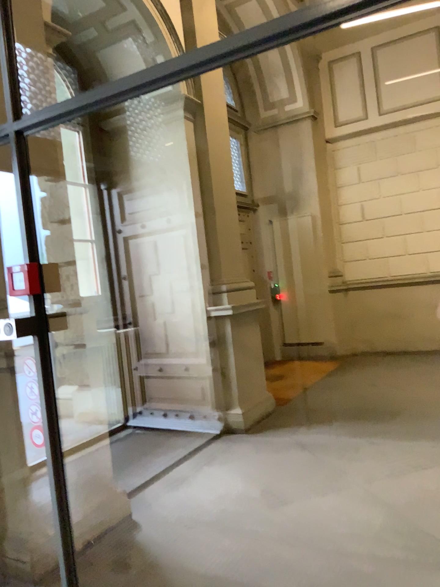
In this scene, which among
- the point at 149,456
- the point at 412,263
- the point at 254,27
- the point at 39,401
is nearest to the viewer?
the point at 412,263

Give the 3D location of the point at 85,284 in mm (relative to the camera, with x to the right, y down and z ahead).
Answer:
(-942, -52, 3379)

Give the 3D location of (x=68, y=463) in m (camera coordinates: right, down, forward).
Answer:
(-0.95, 1.07, 3.05)

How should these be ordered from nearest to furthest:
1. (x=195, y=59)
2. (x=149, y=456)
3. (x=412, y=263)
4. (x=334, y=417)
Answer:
1. (x=412, y=263)
2. (x=195, y=59)
3. (x=149, y=456)
4. (x=334, y=417)

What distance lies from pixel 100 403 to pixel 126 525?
83cm

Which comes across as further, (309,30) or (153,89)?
(153,89)

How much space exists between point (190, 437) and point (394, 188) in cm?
394

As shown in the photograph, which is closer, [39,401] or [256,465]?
[39,401]

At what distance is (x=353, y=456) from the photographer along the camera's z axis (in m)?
4.06

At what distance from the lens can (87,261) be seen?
346 cm

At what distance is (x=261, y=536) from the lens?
9.78 feet

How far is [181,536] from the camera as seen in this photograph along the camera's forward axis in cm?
308

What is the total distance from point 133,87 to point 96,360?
6.64 ft

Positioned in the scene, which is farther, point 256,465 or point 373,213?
point 256,465

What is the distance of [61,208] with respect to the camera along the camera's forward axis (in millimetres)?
3422

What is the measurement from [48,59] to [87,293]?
1670 mm

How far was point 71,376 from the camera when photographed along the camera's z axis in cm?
314

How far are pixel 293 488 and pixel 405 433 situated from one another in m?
1.43

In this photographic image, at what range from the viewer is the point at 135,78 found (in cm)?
182

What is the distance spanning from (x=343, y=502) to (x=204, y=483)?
1112mm

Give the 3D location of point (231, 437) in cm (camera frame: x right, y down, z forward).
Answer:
(10, 144, 481)

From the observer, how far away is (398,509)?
3.13m

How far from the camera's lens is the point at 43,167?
334 centimetres
